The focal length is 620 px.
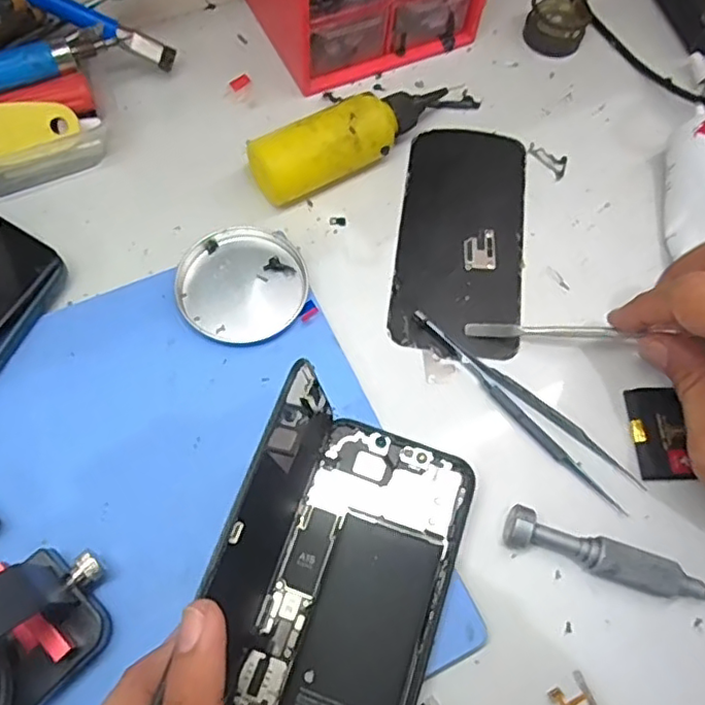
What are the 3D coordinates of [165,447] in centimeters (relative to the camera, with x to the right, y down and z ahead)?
(-8.6, 4.4, 28.5)

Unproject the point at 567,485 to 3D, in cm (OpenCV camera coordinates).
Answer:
(10.0, 6.2, 28.8)

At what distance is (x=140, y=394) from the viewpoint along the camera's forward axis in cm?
29.5

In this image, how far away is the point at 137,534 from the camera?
267 millimetres

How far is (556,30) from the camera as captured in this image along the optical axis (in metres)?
0.396

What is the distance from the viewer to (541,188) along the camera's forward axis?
362mm

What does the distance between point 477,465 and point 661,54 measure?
311 millimetres

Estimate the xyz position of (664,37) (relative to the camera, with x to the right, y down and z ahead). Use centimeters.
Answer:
(21.0, -21.2, 41.9)

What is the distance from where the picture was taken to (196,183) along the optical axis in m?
0.356

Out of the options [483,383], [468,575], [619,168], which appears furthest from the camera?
[619,168]

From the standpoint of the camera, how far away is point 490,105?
385mm

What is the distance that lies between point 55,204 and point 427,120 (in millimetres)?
221

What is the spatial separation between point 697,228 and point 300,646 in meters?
0.286

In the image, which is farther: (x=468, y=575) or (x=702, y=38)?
(x=702, y=38)

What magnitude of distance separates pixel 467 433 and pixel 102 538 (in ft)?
0.560

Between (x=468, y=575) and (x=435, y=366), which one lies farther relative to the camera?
(x=435, y=366)

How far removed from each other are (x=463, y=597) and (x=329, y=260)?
0.180 meters

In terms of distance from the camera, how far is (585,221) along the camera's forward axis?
1.157 feet

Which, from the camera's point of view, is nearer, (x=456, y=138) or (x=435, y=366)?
(x=435, y=366)

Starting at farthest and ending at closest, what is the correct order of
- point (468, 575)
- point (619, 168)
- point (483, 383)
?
point (619, 168)
point (483, 383)
point (468, 575)

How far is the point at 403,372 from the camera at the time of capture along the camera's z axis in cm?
31.2

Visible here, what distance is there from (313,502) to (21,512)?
12.7 centimetres

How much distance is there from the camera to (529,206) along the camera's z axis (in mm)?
356
